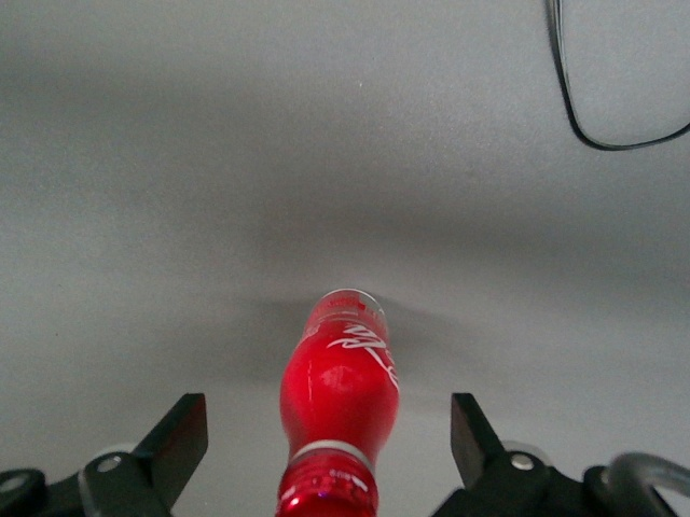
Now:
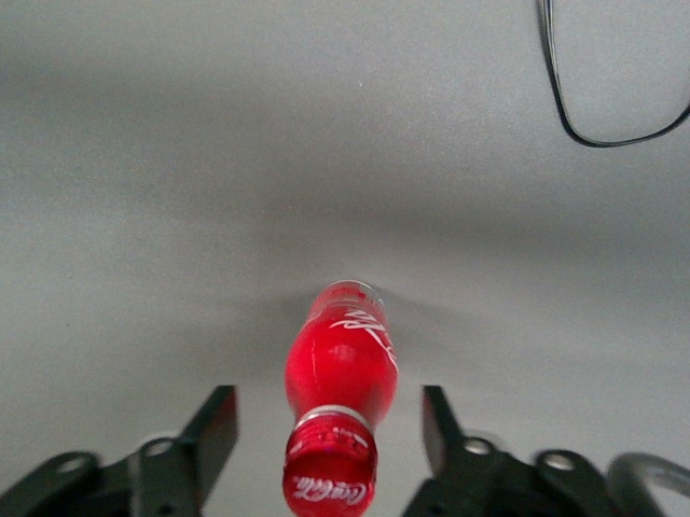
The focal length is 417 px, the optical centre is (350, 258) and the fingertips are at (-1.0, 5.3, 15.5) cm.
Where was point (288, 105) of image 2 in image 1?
[284, 105]
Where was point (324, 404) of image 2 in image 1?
[320, 439]
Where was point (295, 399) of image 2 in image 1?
[290, 427]
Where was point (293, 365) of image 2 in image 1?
[289, 388]
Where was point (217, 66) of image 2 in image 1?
[209, 65]
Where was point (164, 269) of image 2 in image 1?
[156, 277]
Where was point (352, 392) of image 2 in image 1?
[350, 424]
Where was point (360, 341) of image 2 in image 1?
[359, 363]
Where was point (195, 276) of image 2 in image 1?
[189, 284]
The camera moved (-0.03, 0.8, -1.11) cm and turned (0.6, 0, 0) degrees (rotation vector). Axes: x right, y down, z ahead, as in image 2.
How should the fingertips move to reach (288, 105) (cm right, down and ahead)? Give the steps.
Same point in image 1: (284, 105)
Lens distortion: small
Without the rotation = (284, 105) rotated by (-0.6, 0, 0) degrees = (284, 110)
Disparity in y = 110 - 105 = 5 px, too small to triangulate
Depth by eye: about 28.1 cm
Right of the camera: about -4.2 cm
Down from the camera: about -10.5 cm
From the fingertips = (right, down, depth) - fingertips = (-4.2, -10.5, 28.1) - (-1.0, 5.3, 15.5) = (-3.2, -15.8, 12.6) cm
Is that point where the fingertips would close? no
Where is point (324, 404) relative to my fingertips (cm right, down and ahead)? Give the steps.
Same point in image 1: (320, 439)
Lens distortion: small
Without the rotation = (320, 439) rotated by (-0.6, 0, 0) degrees = (320, 444)
Disparity in y = 444 - 404 = 40 px
Pixels from centre = 444 - 258 = 186 px
Depth = (focal length * move down - pixels from centre * move ahead) / disparity = (417 * 0.8 - 186 * (-1.11)) / 40 = (333.6 - (-206.46)) / 40 = 540.06 / 40 = 13.5 cm
Right of the camera = (x - centre x) * depth / focal length = (324 - 350) * 13.5 / 417 = -0.8 cm
Down from the camera = (y - centre y) * depth / focal length = (404 - 258) * 13.5 / 417 = 4.7 cm
From the fingertips = (right, down, depth) - fingertips = (-0.8, 4.7, 13.5) - (-1.0, 5.3, 15.5) = (0.2, -0.6, -2.0) cm
Is that point where the fingertips would close? yes
